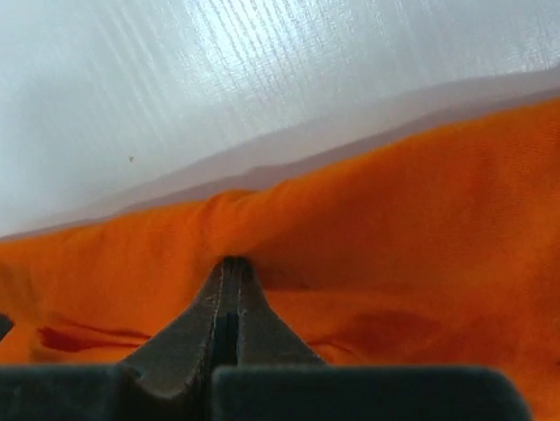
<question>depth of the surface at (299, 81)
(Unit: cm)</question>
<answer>I'd estimate 13.5 centimetres.</answer>
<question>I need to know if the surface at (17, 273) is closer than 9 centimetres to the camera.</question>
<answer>No.</answer>
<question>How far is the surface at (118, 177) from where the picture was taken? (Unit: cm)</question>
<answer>Maybe 16.6 centimetres.</answer>
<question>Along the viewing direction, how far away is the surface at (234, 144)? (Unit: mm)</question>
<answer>About 148 millimetres.</answer>
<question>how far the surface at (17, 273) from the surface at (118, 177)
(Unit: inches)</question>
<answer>Estimated: 2.4 inches.</answer>
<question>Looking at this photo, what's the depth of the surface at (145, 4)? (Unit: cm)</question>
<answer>The camera is 13.6 centimetres from the surface at (145, 4).</answer>
